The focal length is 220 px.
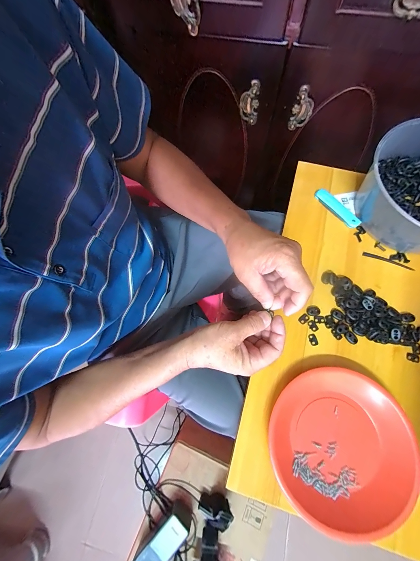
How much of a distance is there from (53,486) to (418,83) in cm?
144.8

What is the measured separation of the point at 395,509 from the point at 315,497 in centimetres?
9.5

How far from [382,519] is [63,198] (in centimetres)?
52.8

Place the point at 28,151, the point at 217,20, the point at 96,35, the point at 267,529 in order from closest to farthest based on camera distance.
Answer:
the point at 28,151 → the point at 96,35 → the point at 217,20 → the point at 267,529

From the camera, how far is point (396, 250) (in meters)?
0.408

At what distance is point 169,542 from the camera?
469 millimetres

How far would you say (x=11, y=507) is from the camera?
763 mm

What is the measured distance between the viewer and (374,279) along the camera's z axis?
397 millimetres

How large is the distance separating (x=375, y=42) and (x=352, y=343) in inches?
18.88

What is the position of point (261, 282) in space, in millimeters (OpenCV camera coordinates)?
(65, 2, 282)

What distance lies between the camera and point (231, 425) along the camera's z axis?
14.34 inches

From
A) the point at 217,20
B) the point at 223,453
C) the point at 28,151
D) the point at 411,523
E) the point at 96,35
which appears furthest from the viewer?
the point at 223,453

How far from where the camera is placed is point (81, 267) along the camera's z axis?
250 mm

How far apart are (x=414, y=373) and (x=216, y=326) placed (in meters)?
0.333

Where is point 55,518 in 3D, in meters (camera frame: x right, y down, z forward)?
(-0.498, 0.766, 0.718)

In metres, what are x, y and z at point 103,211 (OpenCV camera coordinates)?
(-0.125, -0.081, 0.262)

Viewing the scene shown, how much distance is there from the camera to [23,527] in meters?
0.708

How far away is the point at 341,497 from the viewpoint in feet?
1.000

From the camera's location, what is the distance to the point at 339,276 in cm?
39.8

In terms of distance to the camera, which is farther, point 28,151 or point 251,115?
point 251,115

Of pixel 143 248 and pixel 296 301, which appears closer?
pixel 296 301

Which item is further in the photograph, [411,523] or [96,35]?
[411,523]

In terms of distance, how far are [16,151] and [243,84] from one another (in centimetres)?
47.4
